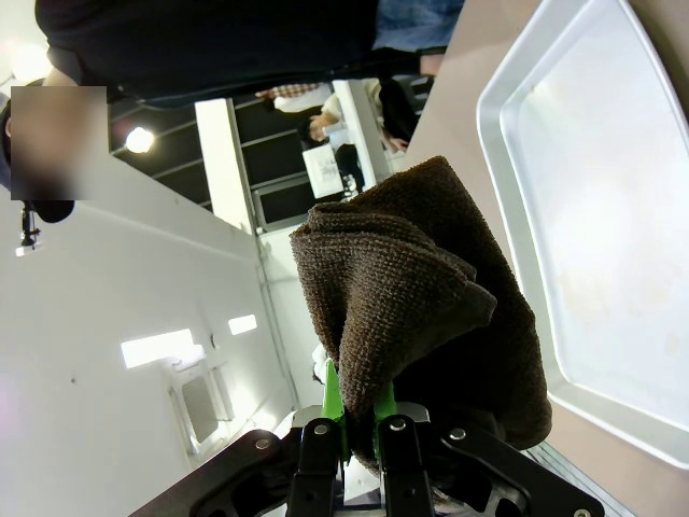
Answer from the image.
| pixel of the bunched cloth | (420, 291) |
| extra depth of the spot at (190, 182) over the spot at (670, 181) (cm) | 538 |
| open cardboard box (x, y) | not in view |
